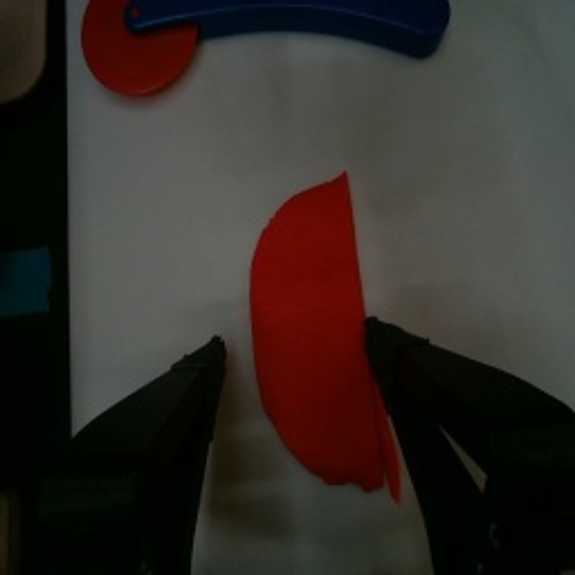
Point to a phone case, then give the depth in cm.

This image doesn't seem to have a phone case in it.

At which pixel can you see a white mat, and how far away, in cm?

(180, 225), 17 centimeters

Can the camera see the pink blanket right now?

No.

